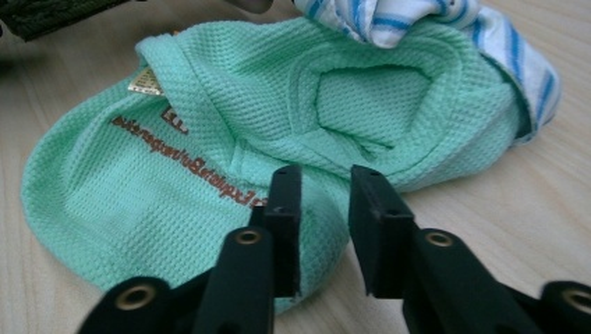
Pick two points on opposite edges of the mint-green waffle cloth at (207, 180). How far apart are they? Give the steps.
Physical span: about 15.4 cm
Opposite edges: (77, 273), (430, 22)
Span in the image = sqrt((430 - 77)^2 + (273 - 22)^2) = 433 px
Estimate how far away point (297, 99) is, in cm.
13.8
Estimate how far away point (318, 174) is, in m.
0.133
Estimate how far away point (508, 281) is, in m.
0.111
